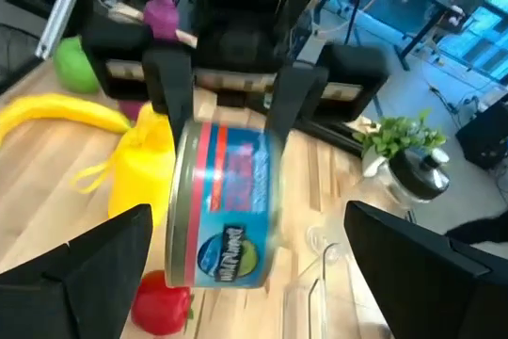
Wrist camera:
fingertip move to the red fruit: 0.074 m to the left, 0.172 m down, 0.138 m forward
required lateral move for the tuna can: Left
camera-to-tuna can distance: 0.121 m
